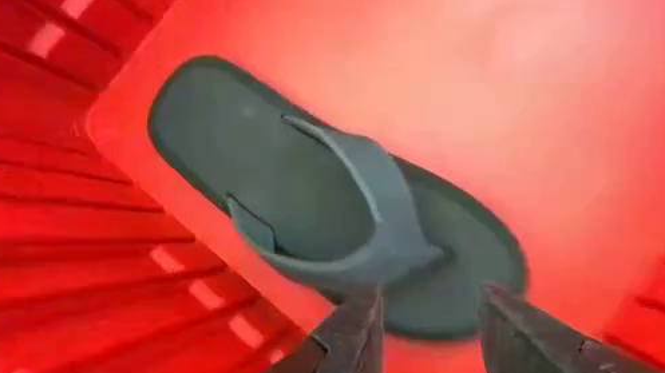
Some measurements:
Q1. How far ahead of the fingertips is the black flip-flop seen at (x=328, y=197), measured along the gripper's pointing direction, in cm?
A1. Approx. 17.6 cm.

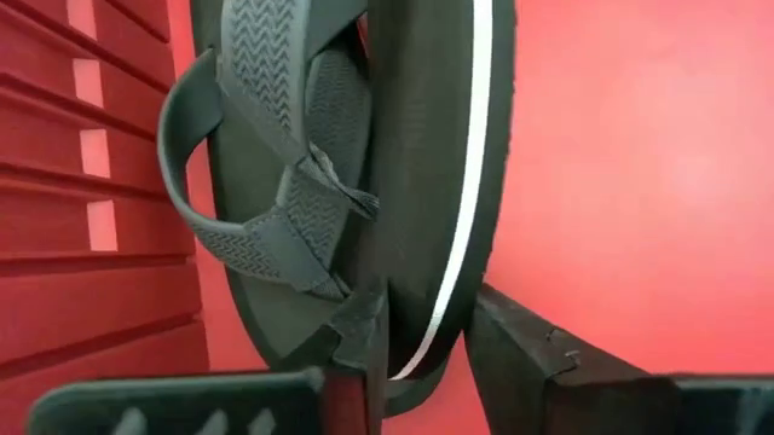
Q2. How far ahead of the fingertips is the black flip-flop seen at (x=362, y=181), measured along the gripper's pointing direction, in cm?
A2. Approx. 4.7 cm.

